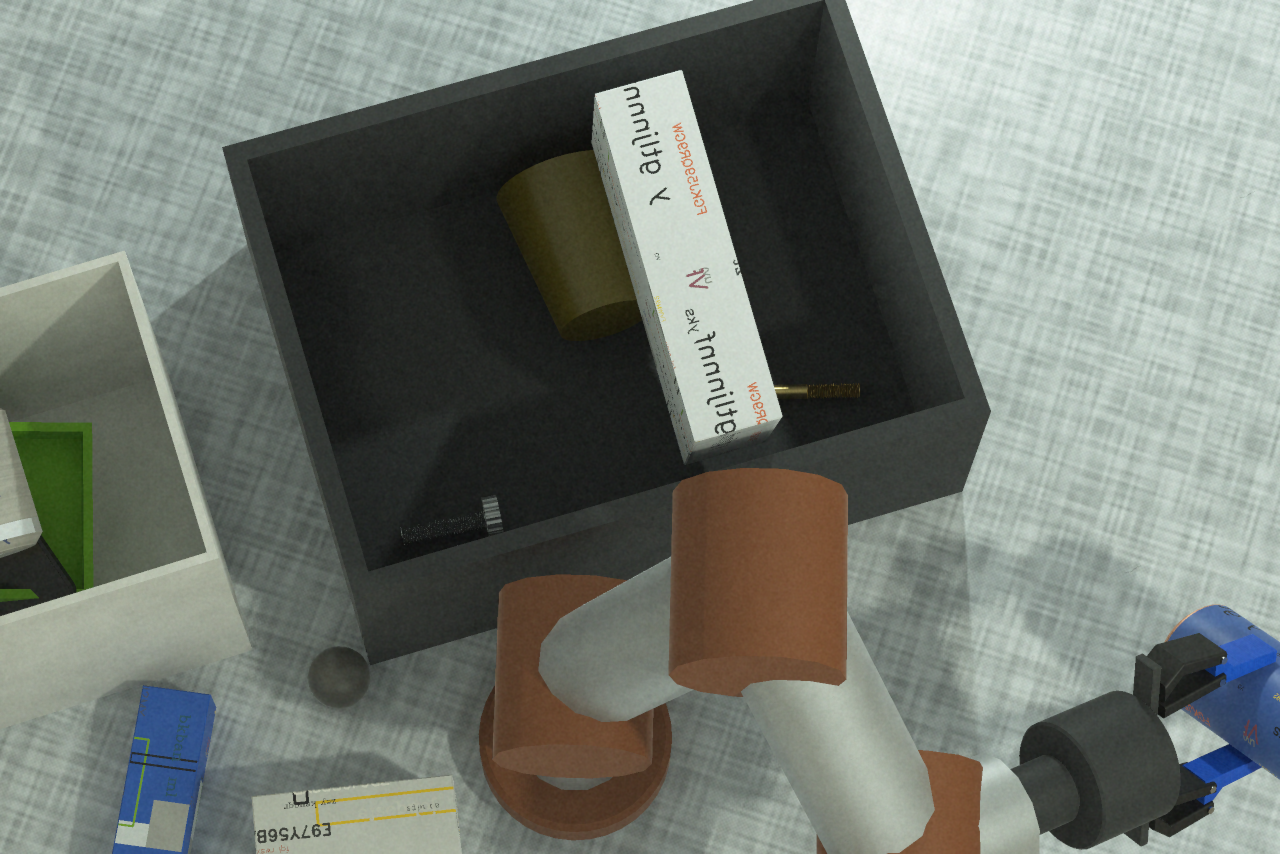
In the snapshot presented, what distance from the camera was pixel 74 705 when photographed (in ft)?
7.352

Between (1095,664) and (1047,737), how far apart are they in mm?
273

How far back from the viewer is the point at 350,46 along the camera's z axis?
2.382 m

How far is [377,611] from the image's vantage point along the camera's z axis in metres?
2.137

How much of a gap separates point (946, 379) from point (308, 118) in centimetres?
48.8

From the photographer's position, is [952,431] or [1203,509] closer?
[952,431]

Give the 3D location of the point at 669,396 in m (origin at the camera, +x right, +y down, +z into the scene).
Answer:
(0.018, -0.019, 2.203)

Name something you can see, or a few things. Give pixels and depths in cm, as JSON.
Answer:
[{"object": "ball", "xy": [339, 677], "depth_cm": 221.0}, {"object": "box", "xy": [683, 268], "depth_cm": 209.8}]

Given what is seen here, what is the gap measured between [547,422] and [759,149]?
0.238 meters

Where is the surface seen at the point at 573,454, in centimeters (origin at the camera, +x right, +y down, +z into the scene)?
(-4.3, 1.8, 229.4)

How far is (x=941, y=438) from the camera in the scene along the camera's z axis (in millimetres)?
2156

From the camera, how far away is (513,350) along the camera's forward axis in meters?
2.315

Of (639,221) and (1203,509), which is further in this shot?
(1203,509)

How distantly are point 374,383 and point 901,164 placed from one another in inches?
15.08

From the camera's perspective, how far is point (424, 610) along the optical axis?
216.7 cm

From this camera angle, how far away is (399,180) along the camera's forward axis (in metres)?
2.280

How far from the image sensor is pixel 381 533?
2.276m

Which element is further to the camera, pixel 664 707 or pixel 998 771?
pixel 664 707
